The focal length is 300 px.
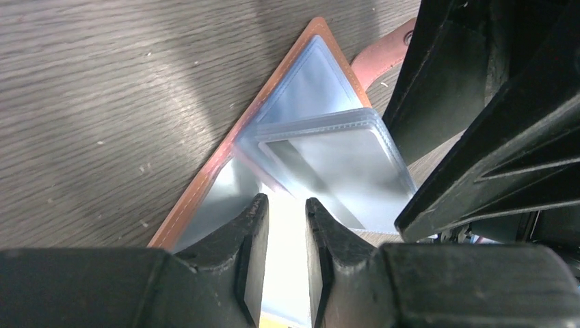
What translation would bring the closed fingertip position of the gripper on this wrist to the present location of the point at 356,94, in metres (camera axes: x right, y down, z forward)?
(0.044, -0.063, 0.036)

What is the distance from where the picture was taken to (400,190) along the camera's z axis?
4.93 inches

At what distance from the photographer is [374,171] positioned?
12.0 centimetres

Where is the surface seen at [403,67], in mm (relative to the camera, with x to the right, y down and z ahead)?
(46, -40, 119)

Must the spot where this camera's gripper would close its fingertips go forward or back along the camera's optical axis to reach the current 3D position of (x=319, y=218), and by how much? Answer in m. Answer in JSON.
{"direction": "back", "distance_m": 0.042}

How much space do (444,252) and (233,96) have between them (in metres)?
0.115

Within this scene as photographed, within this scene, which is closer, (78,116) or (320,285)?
(320,285)

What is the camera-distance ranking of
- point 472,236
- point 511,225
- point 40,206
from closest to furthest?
point 40,206
point 511,225
point 472,236

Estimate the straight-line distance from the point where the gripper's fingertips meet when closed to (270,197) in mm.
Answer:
8

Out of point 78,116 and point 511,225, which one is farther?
point 511,225

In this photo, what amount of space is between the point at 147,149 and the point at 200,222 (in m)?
0.040

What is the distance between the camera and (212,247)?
81mm

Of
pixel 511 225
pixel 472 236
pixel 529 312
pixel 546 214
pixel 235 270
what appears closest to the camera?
pixel 529 312

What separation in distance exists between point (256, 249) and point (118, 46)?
8.2 cm

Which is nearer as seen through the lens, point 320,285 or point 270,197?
point 320,285

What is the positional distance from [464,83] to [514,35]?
2.2 centimetres

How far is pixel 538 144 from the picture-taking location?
3.63 inches

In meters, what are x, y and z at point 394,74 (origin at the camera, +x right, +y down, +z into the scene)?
(0.078, -0.068, 0.220)

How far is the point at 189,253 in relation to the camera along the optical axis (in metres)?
0.077

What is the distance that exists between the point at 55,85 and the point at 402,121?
0.124m

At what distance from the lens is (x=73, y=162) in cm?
9.6

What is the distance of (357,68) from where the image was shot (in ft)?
0.609

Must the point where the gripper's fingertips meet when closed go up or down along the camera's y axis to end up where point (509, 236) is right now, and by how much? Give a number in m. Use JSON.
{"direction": "down", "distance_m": 0.066}

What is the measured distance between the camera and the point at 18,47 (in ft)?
0.270

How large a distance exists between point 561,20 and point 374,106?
0.140 meters

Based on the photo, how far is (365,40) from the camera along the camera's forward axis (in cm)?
18.8

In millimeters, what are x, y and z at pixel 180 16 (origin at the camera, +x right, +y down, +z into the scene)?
(-41, -56, 110)
